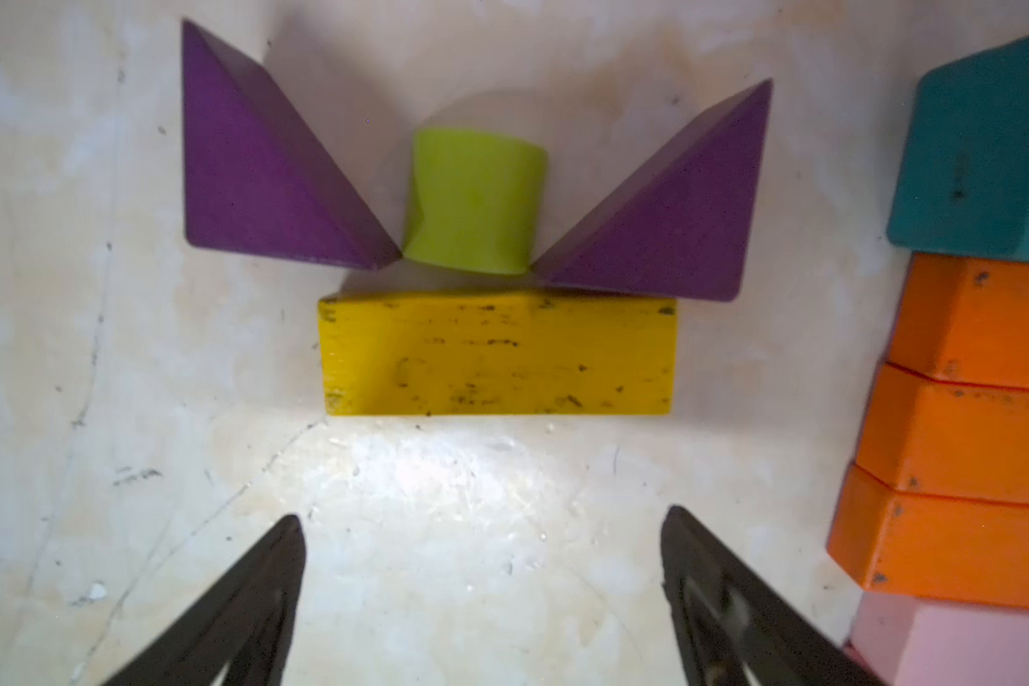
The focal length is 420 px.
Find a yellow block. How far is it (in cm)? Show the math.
Position in the image: (521, 351)
Opposite edges: (321, 353), (674, 352)
Apparent size = √((674 − 321)² + (353 − 352)²) = 353 px
Physical size ≈ 9.2 cm
Depth = focal length × physical size ÷ apparent size = 420 × 9.2 ÷ 353 = 10.9 cm
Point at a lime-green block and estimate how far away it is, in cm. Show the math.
Position in the image: (476, 172)
Opposite edges: (411, 192), (538, 209)
Apparent size = √((538 − 411)² + (209 − 192)²) = 128 px
Physical size ≈ 3.3 cm
Depth = focal length × physical size ÷ apparent size = 420 × 3.3 ÷ 128 = 10.8 cm
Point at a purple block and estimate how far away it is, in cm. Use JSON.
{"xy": [663, 237], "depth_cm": 9.1}
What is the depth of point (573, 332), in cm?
10.8
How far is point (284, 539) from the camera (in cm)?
9.0
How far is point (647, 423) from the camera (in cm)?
12.7
